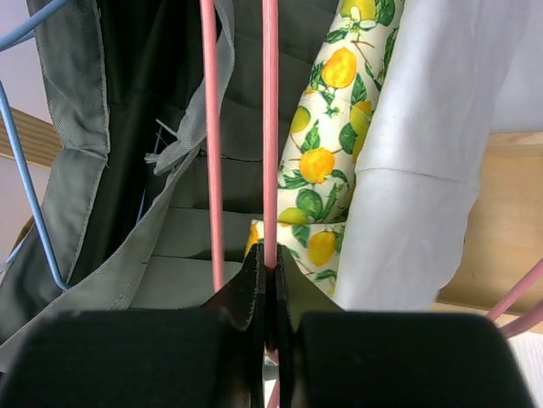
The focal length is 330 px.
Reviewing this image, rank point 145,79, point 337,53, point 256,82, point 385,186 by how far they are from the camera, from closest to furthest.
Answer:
point 385,186, point 337,53, point 145,79, point 256,82

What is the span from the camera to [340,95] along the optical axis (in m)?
0.192

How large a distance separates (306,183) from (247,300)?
120 millimetres

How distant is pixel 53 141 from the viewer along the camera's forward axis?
13.64 inches

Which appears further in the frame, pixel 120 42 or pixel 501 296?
pixel 501 296

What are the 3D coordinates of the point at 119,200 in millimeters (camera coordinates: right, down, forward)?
(-110, -5, 233)

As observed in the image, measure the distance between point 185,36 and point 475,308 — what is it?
461 millimetres

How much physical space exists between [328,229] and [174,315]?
0.164m

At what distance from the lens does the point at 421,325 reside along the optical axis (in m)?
0.033

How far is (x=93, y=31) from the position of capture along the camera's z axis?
0.732 ft

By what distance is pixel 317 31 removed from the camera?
30.7 cm

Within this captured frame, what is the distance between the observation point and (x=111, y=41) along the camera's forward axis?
231mm

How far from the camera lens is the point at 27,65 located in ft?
1.875

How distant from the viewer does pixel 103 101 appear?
9.76 inches

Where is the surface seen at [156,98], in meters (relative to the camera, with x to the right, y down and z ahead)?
(-0.083, -0.076, 0.231)

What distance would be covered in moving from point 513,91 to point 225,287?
0.546 m

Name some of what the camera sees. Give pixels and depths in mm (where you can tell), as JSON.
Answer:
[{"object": "hanger", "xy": [270, 127]}, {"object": "white garment", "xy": [425, 170]}, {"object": "skirt", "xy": [327, 161], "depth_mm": 193}]

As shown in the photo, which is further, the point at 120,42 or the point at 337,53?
the point at 120,42
